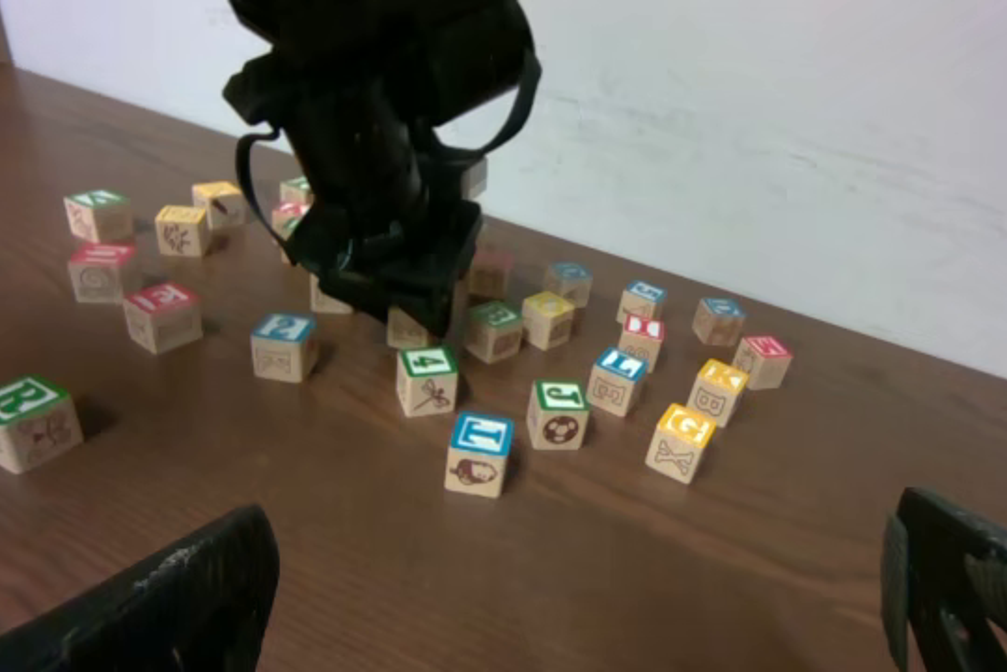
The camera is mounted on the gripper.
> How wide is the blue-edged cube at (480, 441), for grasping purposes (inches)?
Roughly 1.2 in
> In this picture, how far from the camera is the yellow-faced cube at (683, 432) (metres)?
Roughly 0.357 m
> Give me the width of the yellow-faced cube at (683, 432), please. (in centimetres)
Roughly 2.9 cm
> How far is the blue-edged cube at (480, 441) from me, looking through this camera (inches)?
Roughly 12.4 in
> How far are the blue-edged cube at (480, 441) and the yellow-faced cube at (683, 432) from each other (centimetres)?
Roughly 12.1 cm
